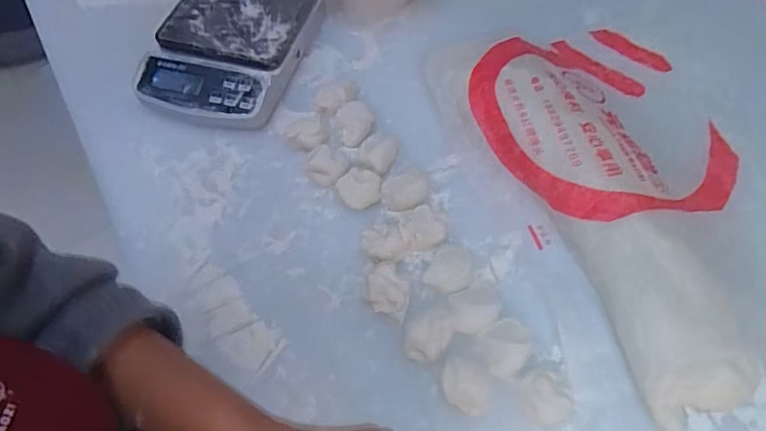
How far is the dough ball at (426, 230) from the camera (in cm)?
47.7
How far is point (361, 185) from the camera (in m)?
0.49
